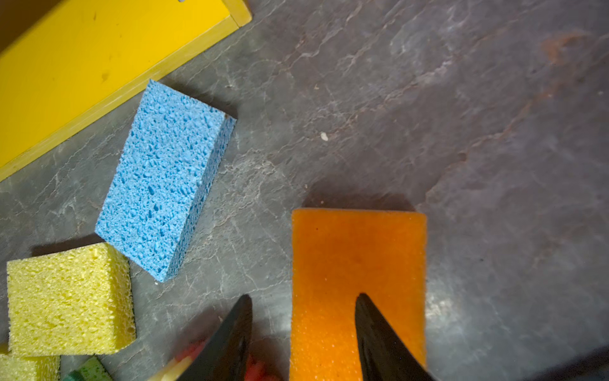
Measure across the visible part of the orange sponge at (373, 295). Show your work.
Real span ≈ 6.8 cm
Edges: (292, 294), (425, 296)
Apparent span = √((425 − 292)² + (296 − 294)²) = 133 px
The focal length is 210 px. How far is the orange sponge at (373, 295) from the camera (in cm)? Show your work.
Distance from the camera = focal length × real span / apparent span = 210 × 6.8 / 133 = 10.7 cm
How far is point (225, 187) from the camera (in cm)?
15.7
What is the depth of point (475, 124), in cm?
11.9
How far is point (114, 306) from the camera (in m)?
0.160
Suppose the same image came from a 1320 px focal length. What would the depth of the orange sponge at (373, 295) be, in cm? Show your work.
Distance from the camera = focal length × real span / apparent span = 1320 × 6.8 / 133 = 67.5 cm
